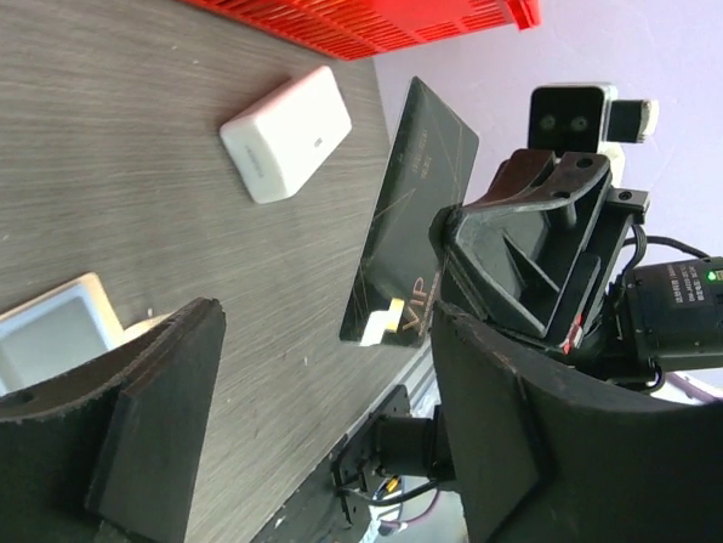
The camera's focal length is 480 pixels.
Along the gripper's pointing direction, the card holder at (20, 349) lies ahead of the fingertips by 1.3 inches.
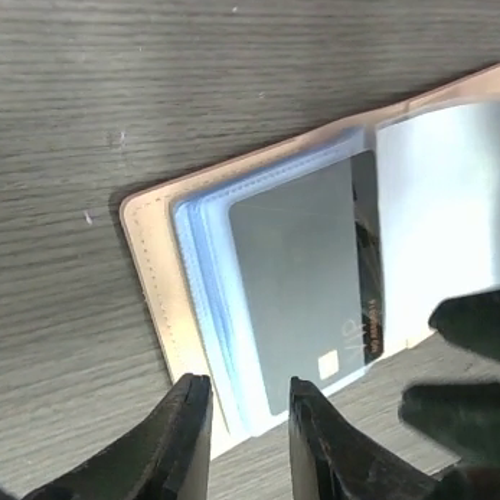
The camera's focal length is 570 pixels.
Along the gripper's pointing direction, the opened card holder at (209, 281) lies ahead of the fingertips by 1.5 inches.
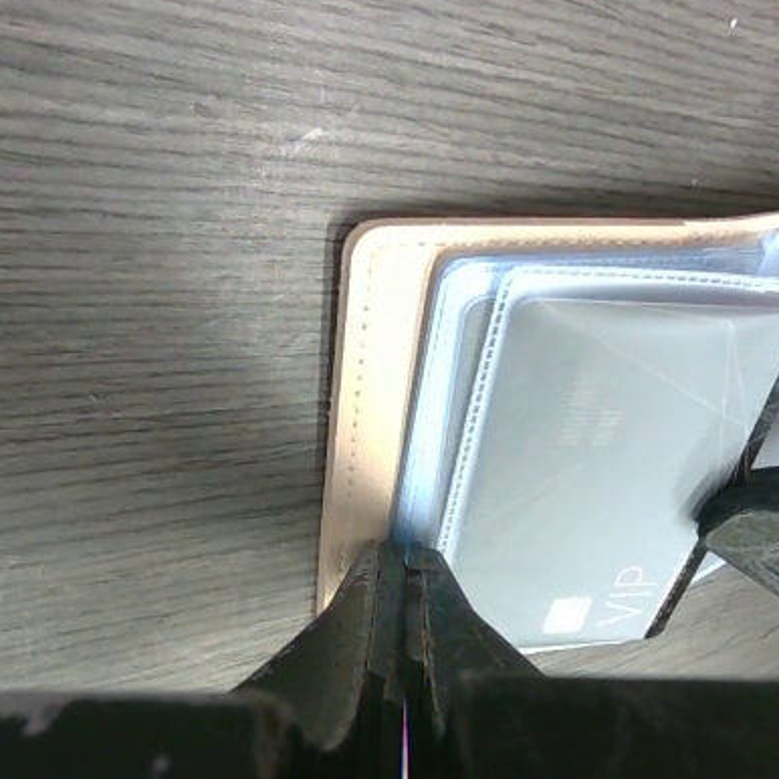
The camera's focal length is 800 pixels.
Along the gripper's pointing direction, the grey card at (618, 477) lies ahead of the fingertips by 0.5 inches.
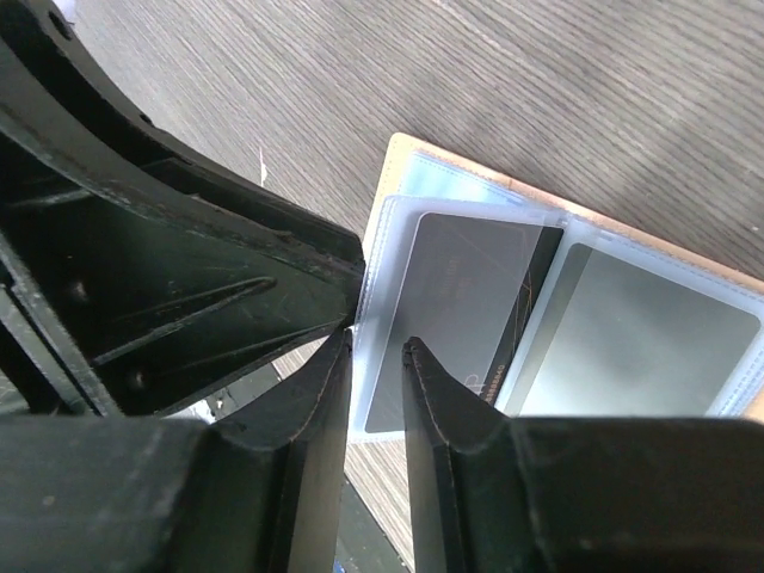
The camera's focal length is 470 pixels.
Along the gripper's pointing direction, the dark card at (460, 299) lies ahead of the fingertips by 0.4 inches.
